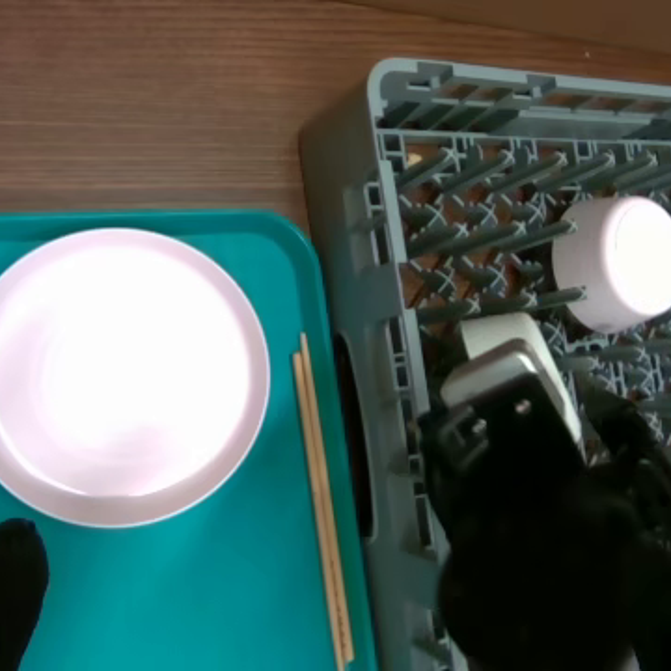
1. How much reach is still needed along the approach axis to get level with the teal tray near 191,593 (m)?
0.213 metres
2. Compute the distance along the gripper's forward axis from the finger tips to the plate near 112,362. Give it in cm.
27.3 centimetres
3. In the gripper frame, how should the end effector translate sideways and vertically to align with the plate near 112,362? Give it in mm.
144 millimetres left, 115 millimetres down
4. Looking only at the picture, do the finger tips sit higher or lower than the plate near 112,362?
lower
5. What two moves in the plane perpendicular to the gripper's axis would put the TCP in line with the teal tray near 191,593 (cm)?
9.5 centimetres left, 25.6 centimetres down
